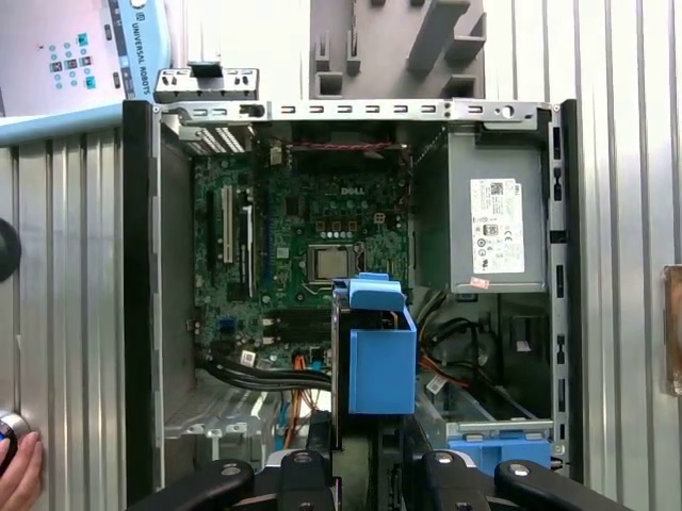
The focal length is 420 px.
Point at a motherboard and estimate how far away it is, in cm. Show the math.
Position in the image: (290, 220)
Edge pixels: (195, 256), (408, 255)
Size in pixels = √((408 - 195)² + (256 - 255)²) = 213 px
Real size ≈ 24.2 cm
Distance from the camera = focal length · real size / size in pixels = 420 · 24.2 / 213 = 47.7 cm
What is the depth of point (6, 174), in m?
0.49
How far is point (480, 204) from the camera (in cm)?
34.6
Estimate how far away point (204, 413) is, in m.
0.38
